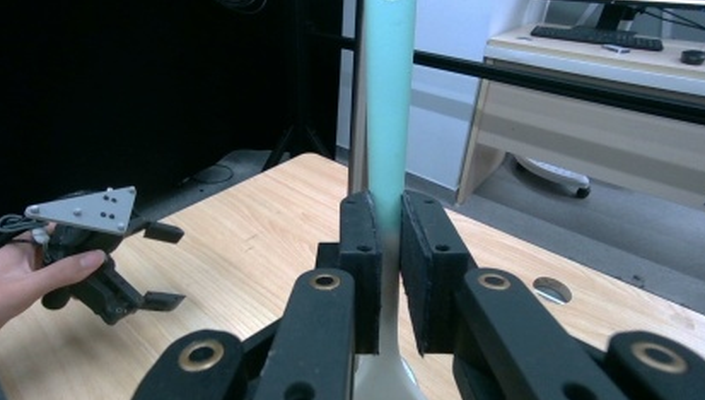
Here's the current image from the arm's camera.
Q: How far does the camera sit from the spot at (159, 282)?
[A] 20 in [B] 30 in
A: A
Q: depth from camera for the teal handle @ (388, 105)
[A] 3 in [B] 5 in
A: A
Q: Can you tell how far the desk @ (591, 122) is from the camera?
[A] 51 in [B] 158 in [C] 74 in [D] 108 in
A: A
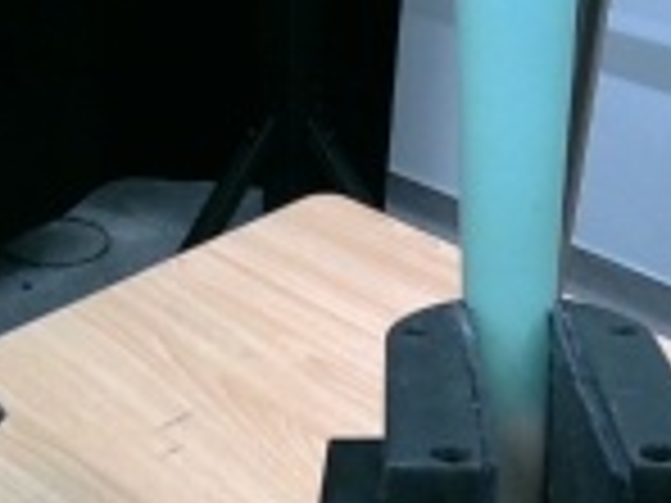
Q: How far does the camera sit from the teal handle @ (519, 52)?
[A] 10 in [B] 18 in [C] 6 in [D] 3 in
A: D
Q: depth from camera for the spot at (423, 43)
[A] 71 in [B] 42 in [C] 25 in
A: A
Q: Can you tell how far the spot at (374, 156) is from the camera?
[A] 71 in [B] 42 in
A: A
